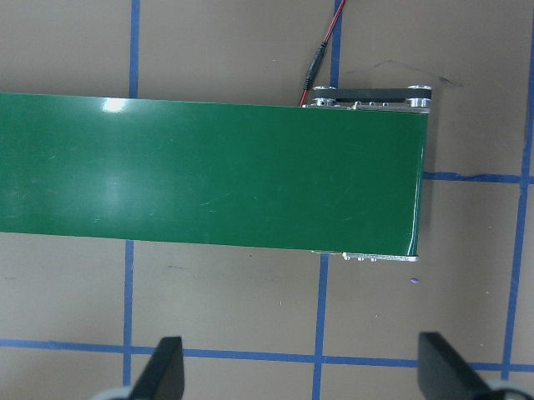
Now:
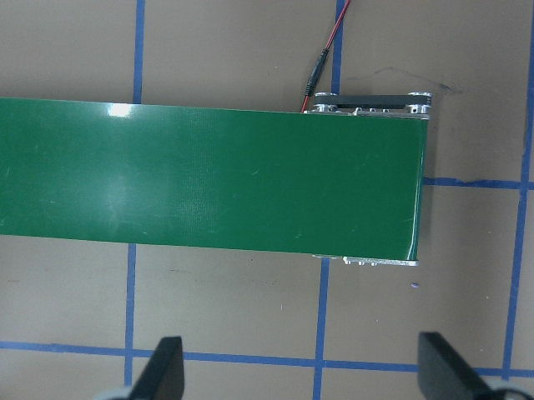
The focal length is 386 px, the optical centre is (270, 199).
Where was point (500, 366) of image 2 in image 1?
[500, 361]
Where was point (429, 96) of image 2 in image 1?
[429, 89]
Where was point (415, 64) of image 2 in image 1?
[414, 57]
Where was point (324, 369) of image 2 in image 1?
[323, 365]
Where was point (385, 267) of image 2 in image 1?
[384, 262]
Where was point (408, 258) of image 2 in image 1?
[408, 254]
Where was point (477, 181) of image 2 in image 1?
[478, 175]
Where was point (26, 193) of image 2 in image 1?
[21, 190]
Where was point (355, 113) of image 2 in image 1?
[354, 107]
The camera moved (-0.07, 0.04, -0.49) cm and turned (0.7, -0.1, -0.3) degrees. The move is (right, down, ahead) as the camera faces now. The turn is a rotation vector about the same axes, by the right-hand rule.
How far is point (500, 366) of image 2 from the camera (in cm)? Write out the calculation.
Same point in image 1: (500, 361)
Lens distortion: small
With the camera's turn undone = (500, 361) rotated by (-0.7, 0.1, 0.3) degrees = (501, 368)
Parallax in y = 368 - 366 = 2 px, too small to triangulate
Depth by eye: about 48.9 cm
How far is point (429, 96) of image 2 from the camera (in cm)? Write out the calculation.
Same point in image 1: (429, 89)
Lens distortion: small
With the camera's turn undone = (429, 89) rotated by (-0.7, 0.1, 0.3) degrees = (430, 95)
Parallax in x = 430 - 429 = 1 px, too small to triangulate
Depth by eye: about 40.1 cm
